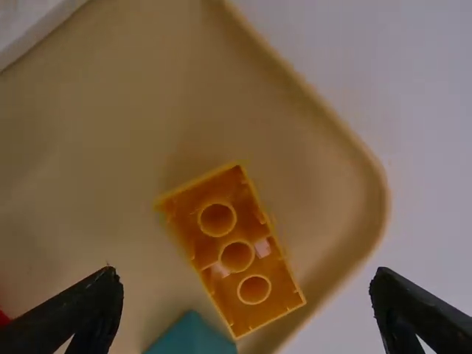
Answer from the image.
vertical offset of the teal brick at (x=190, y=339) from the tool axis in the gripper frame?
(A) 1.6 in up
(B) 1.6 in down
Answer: (B)
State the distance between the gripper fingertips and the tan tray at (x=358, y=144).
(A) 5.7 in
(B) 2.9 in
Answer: (B)
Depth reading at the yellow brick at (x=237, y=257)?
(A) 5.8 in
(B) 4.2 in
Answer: (B)
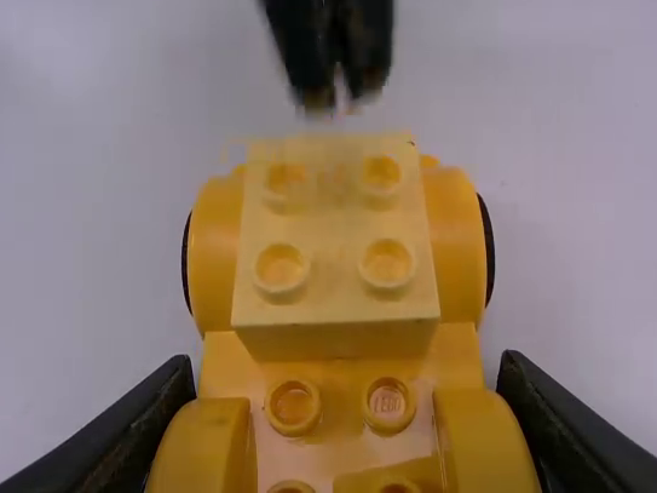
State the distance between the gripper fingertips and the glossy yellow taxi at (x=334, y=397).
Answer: 0.6 in
